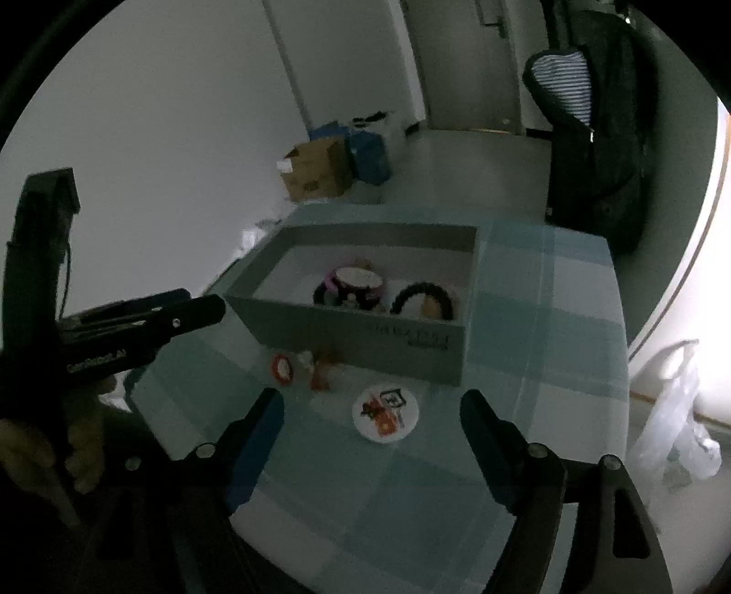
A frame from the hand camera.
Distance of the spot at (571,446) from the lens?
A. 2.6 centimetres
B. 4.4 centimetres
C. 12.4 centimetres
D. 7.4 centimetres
C
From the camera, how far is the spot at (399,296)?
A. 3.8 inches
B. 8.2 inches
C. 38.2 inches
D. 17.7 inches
B
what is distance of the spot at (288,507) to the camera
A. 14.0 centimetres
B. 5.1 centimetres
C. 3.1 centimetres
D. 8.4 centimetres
A
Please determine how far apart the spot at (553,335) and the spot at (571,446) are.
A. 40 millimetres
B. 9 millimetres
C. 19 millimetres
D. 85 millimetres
D
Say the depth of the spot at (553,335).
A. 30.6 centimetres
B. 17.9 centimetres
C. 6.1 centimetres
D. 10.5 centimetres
B
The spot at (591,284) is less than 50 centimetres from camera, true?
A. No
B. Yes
B
